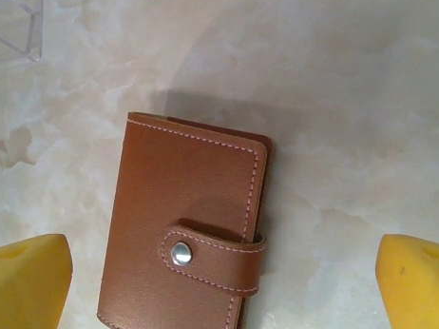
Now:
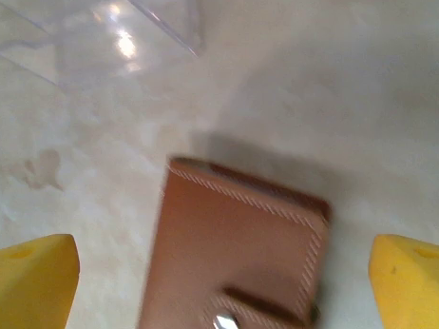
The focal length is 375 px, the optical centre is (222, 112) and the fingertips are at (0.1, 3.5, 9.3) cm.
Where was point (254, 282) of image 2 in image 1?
[204, 212]
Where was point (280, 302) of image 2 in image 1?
[228, 226]
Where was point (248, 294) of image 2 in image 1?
[199, 222]
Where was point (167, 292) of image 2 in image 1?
[127, 235]
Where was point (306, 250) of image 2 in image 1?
[248, 174]
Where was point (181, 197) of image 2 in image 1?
[138, 144]
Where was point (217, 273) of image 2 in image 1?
[170, 209]
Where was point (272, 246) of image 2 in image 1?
[219, 176]
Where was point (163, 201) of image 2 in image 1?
[123, 153]
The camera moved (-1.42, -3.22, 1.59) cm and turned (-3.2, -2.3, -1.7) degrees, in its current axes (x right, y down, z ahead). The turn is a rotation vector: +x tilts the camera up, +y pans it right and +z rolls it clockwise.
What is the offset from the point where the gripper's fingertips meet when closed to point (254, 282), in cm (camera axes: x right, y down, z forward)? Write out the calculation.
Match in image 1: (204, 212)
Lens distortion: small
With the camera's turn undone = (204, 212) rotated by (3.2, 2.3, 1.7) degrees = (217, 189)
Shift in y = 189 - 282 = -93 px
Pixels from centre = 189 - 112 = 77 px
Depth = (focal length * move down - pixels from centre * move ahead) / shift = (375 * (-3.22) - 77 * 1.59) / (-93) = (-1207.5 - 122.43) / (-93) = -1329.93 / (-93) = 14.3 cm
Right of the camera = (x - centre x) * depth / focal length = (254 - 222) * 14.3 / 375 = 1.2 cm
Down from the camera = (y - centre y) * depth / focal length = (282 - 112) * 14.3 / 375 = 6.5 cm
From the fingertips = (right, down, depth) - fingertips = (1.2, 6.5, 14.3) - (0.1, 3.5, 9.3) = (1.1, 3.0, 5.0) cm
Is that point where the fingertips would close? no
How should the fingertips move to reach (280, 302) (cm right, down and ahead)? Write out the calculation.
Match in image 1: (228, 226)
Lens distortion: small
With the camera's turn undone = (228, 226) rotated by (3.2, 2.3, 1.7) degrees = (240, 204)
Shift in y = 204 - 302 = -98 px
Pixels from centre = 204 - 112 = 92 px
Depth = (focal length * move down - pixels from centre * move ahead) / shift = (375 * (-3.22) - 92 * 1.59) / (-98) = (-1207.5 - 146.28) / (-98) = -1353.78 / (-98) = 13.8 cm
Right of the camera = (x - centre x) * depth / focal length = (280 - 222) * 13.8 / 375 = 2.1 cm
Down from the camera = (y - centre y) * depth / focal length = (302 - 112) * 13.8 / 375 = 7.0 cm
From the fingertips = (right, down, depth) - fingertips = (2.1, 7.0, 13.8) - (0.1, 3.5, 9.3) = (2.0, 3.5, 4.5) cm
Is that point where the fingertips would close? no
